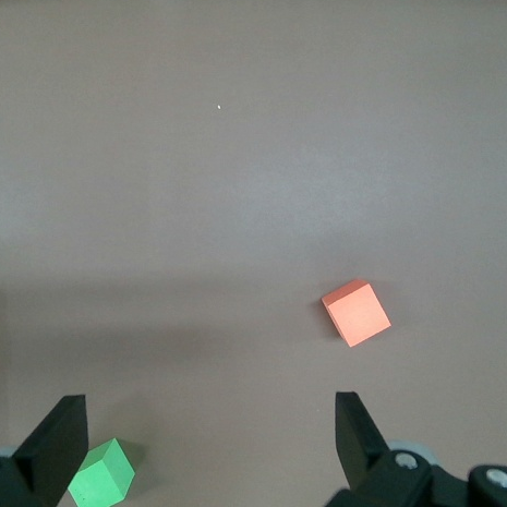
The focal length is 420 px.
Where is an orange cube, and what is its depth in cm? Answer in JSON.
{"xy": [353, 308], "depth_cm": 53.8}
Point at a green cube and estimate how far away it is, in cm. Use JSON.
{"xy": [104, 477], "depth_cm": 55.1}
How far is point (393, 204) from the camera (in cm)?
58.7
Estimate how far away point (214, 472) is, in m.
0.611
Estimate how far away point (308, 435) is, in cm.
60.6
